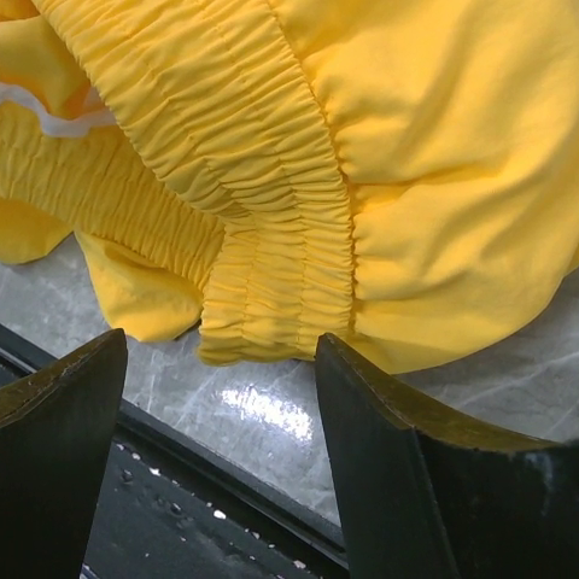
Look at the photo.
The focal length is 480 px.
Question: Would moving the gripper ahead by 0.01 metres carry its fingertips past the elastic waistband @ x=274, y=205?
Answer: No

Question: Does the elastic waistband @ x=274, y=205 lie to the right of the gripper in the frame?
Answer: Yes

